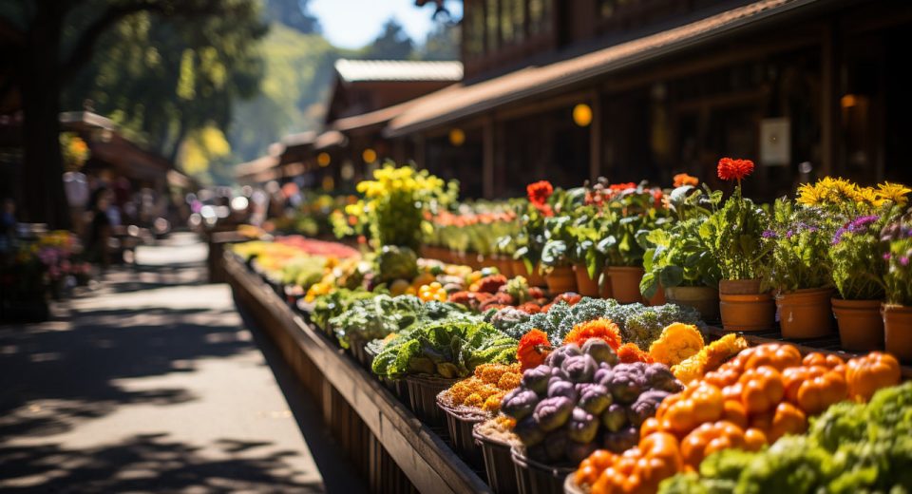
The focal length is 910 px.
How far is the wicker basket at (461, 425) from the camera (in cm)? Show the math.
Edges: (447, 389), (477, 470)
Real span ≈ 34.8 cm
Apparent span = √((477 − 447)² + (470 − 389)²) = 86 px
Distance from the camera = focal length × real span / apparent span = 910 × 34.8 / 86 = 368.2 cm
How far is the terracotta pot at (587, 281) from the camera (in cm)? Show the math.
Edges: (583, 265), (589, 296)
Real span ≈ 20.2 cm
Apparent span = √((589 − 583)² + (296 − 265)²) = 32 px
Distance from the camera = focal length × real span / apparent span = 910 × 20.2 / 32 = 574.4 cm
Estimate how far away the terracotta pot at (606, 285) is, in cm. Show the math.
Edges: (604, 269), (606, 298)
Real span ≈ 17.6 cm
Apparent span = √((606 − 604)² + (298 − 269)²) = 29 px
Distance from the camera = focal length × real span / apparent span = 910 × 17.6 / 29 = 552.3 cm
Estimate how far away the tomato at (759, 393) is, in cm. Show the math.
Edges: (762, 366), (762, 413)
Real span ≈ 13.8 cm
Apparent span = 413 − 366 = 47 px
Distance from the camera = focal length × real span / apparent span = 910 × 13.8 / 47 = 267.2 cm
